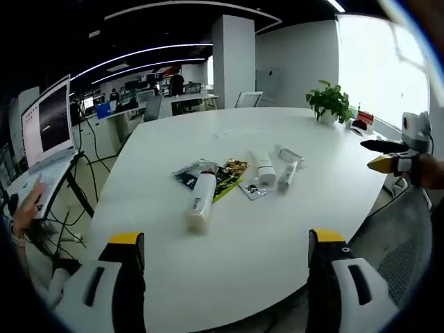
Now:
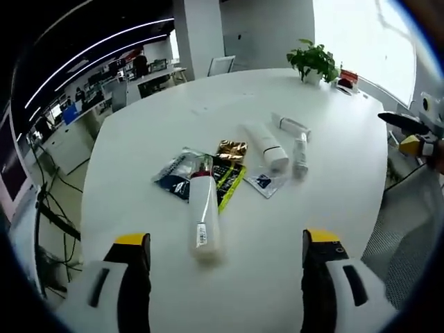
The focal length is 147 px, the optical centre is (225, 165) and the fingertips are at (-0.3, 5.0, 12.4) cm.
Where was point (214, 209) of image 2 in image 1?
[209, 195]
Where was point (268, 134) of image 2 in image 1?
[266, 158]
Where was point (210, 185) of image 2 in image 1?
[212, 181]
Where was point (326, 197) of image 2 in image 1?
[302, 208]
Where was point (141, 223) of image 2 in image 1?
[152, 201]
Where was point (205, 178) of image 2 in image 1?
[210, 175]
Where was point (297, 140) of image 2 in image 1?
[288, 165]
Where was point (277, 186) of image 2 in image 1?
[262, 193]
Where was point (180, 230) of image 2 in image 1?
[181, 209]
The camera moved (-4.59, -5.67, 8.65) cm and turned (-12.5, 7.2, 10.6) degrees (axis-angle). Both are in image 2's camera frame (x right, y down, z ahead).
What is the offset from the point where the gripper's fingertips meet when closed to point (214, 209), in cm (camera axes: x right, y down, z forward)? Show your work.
Match in image 1: (209, 195)
Lens distortion: small
Corrected for the turn = (209, 195) rotated by (12.5, -7.2, -10.6) degrees = (193, 167)
Parallax in y = 167 − 209 = -42 px
Pixels from centre = 167 − 165 = 2 px
Depth = (focal length × move down − pixels from centre × move ahead) ÷ parallax = (147 × (-5.67) − 2 × 8.65) ÷ (-42) = (-833.49 − 17.3) ÷ (-42) = -850.79 ÷ (-42) = 20.3 cm
Right of the camera ≈ -1.5 cm
Down from the camera ≈ 6.2 cm
Offset = (right, down, depth) − fingertips = (-1.5, 6.2, 20.3) − (-0.3, 5.0, 12.4) = (-1.2, 1.2, 7.9) cm
Would closing now pinch that exact spot? no
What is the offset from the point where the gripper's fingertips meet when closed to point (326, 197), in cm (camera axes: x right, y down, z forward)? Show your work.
Match in image 1: (302, 208)
Lens distortion: too large to triangulate
Depth ≈ 22.0 cm
Right of the camera ≈ 18.7 cm
Down from the camera ≈ 5.8 cm
Offset = (right, down, depth) − fingertips = (18.7, 5.8, 22.0) − (-0.3, 5.0, 12.4) = (19.0, 0.8, 9.6) cm
Would closing now pinch that exact spot? no
